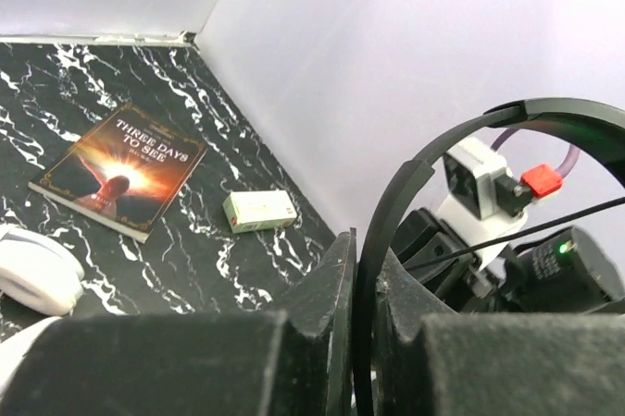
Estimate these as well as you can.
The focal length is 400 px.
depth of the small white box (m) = 0.654
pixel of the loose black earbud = No loose black earbud in view.
